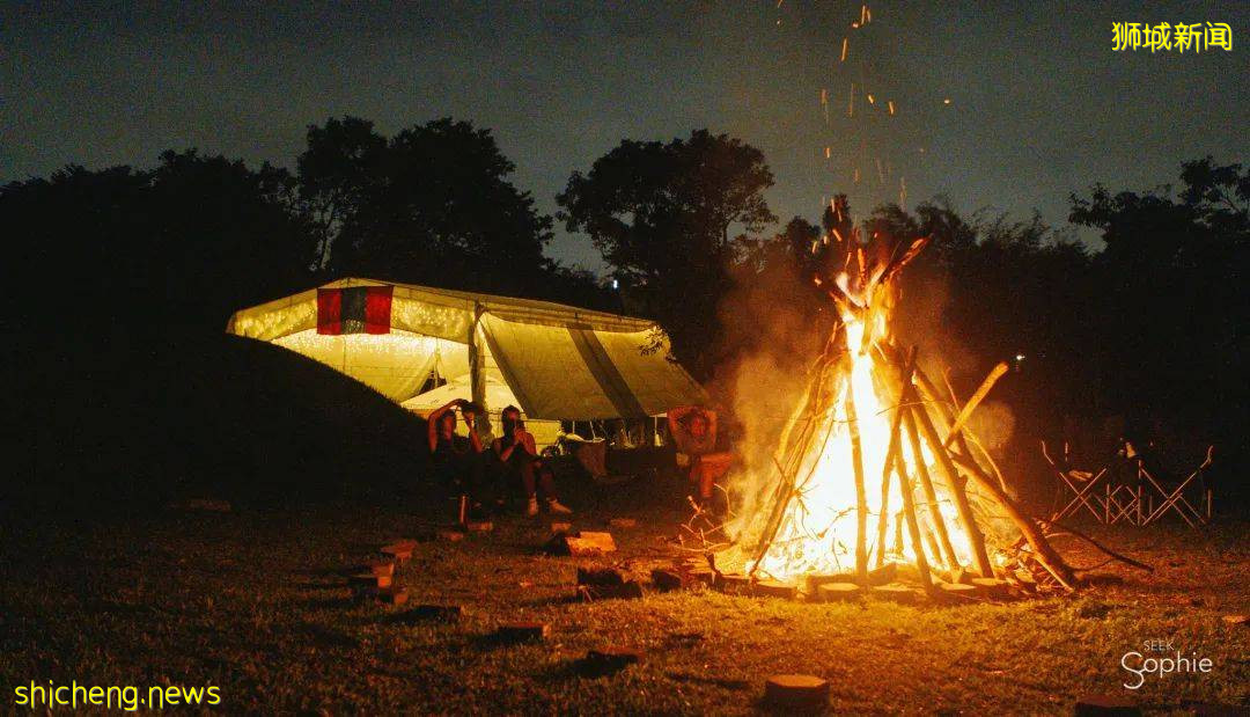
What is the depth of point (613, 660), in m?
4.883
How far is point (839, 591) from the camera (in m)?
6.699
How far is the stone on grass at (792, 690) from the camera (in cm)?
430.1
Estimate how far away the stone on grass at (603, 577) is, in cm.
704.9
